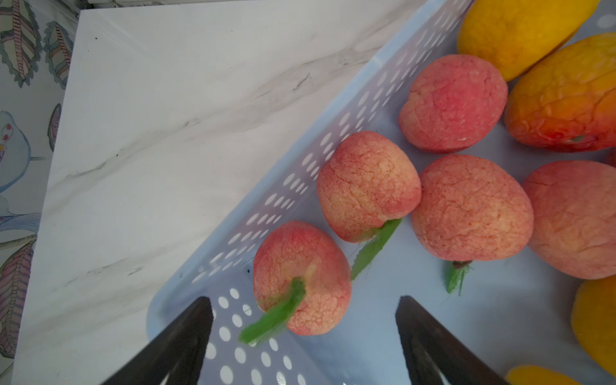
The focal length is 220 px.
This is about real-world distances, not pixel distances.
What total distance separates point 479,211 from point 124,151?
0.297 metres

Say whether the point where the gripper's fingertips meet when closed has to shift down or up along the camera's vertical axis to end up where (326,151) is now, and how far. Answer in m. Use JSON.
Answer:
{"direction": "up", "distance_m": 0.071}

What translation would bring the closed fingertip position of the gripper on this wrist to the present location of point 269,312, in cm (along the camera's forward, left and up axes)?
(2.4, 2.0, -1.4)

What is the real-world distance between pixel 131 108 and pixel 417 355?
0.296 meters

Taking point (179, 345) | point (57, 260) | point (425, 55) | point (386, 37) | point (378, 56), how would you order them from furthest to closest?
1. point (57, 260)
2. point (386, 37)
3. point (425, 55)
4. point (378, 56)
5. point (179, 345)

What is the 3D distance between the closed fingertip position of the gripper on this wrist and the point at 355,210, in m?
0.054

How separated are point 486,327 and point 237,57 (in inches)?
11.48

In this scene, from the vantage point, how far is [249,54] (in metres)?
0.208

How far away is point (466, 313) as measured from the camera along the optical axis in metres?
0.155

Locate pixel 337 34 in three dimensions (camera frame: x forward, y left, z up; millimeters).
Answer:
(196, -29, 130)

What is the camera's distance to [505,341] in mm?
150

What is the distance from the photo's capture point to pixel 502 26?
0.120m

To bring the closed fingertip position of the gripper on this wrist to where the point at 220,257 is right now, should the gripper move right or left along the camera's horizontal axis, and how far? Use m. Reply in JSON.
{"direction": "left", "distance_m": 0.048}

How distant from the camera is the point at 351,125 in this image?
13.6 cm

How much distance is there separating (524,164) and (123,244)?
34.5 centimetres

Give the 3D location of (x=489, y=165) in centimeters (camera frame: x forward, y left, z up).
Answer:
(12.2, -10.4, 1.2)

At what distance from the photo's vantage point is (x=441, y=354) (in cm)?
6.7

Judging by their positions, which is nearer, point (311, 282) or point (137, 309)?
point (311, 282)

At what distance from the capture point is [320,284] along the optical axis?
0.392ft

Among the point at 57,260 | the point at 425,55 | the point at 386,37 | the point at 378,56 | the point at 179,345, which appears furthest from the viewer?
the point at 57,260

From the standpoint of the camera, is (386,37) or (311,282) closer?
(311,282)

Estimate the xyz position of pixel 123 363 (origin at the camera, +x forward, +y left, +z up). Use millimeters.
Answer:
(197, 166, -151)

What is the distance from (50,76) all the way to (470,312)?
50.5 cm

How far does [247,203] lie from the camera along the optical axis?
0.342 ft

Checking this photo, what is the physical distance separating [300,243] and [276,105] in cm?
12.6

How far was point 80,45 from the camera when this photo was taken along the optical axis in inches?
9.45

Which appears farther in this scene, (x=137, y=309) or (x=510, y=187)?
(x=137, y=309)
